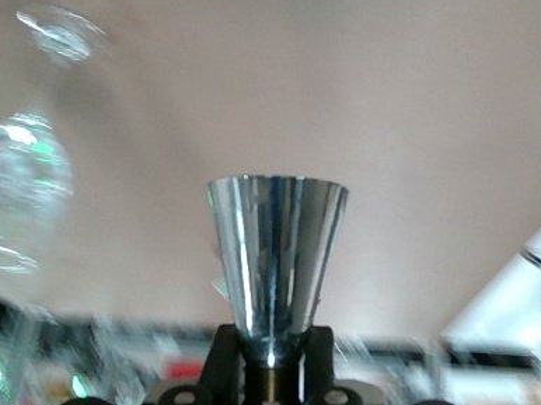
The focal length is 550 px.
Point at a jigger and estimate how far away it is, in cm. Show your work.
Pixel: (276, 222)
Edges: (278, 177), (278, 367)
Size in pixels = 367 − 177 = 190 px
True size ≈ 4.9 cm
Distance from the camera = focal length × true size ÷ size in pixels = 550 × 4.9 ÷ 190 = 14.2 cm
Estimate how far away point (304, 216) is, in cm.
14.1
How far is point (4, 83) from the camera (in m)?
0.520
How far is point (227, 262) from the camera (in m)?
0.148
